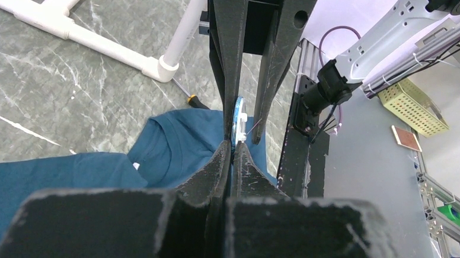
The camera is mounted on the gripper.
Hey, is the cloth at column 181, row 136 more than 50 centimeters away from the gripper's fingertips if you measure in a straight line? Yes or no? No
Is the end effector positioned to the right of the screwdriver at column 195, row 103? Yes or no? Yes
